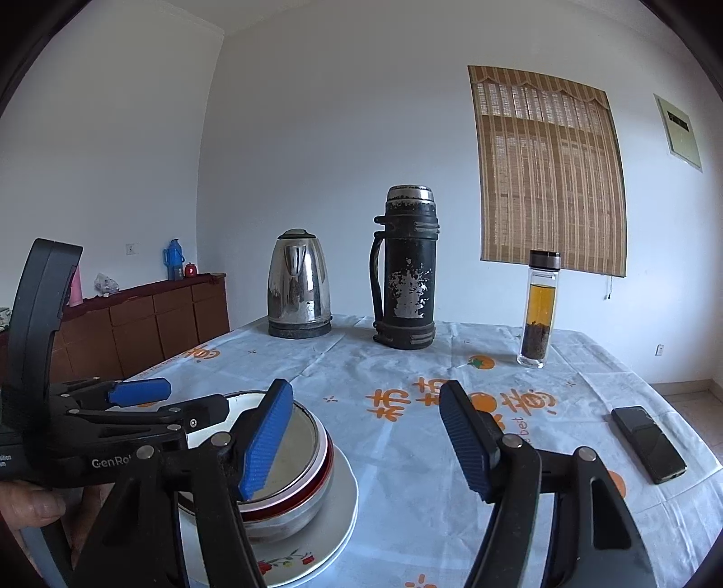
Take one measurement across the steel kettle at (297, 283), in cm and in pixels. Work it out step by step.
Physical span ≈ 14.7 cm
Edge pixels: (267, 285), (328, 282)
Span in the image = √((328 − 267)² + (285 − 282)²) = 61 px
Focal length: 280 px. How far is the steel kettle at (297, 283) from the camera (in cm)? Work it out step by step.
Depth = focal length × physical span / span in the image = 280 × 14.7 / 61 = 67.5 cm
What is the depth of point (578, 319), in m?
1.512
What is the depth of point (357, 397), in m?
0.378
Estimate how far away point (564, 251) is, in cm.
148.1
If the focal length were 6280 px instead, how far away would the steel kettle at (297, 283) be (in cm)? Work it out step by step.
Depth = focal length × physical span / span in the image = 6280 × 14.7 / 61 = 1513.4 cm
